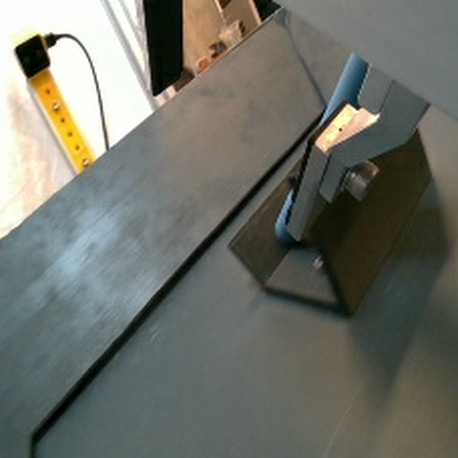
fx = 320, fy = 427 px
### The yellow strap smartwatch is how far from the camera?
46.9cm

